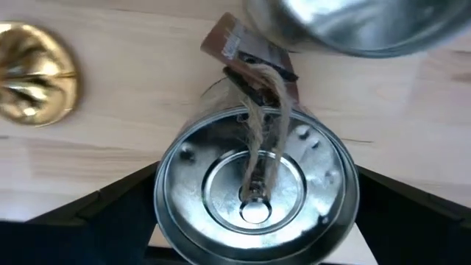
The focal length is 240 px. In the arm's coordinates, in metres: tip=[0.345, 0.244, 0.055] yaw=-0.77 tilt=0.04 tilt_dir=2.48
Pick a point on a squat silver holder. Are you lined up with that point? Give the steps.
Squat silver holder: at (254, 199)
Going straight down, the gripper lands at: (257, 171)
Offset right in the image ~ -0.002 m
Offset up in the image ~ 0.002 m
Image right, in the arm's axes = (cos(yaw), sin(yaw)) = (cos(-0.77), sin(-0.77)) = (0.718, -0.696)
Image up, in the arm's axes = (-sin(yaw), cos(yaw)) = (0.696, 0.718)
Move = offset right * image right + offset up * image up = -0.002 * (0.718, -0.696) + 0.002 * (0.696, 0.718) = (0.000, 0.003) m
New position = tip + move = (0.345, 0.244) + (0.000, 0.003) = (0.345, 0.247) m
Length of the move = sqrt(0.000**2 + 0.003**2) = 0.003 m
Lined up (within 0.02 m)? 0.003 < 0.02, so yes
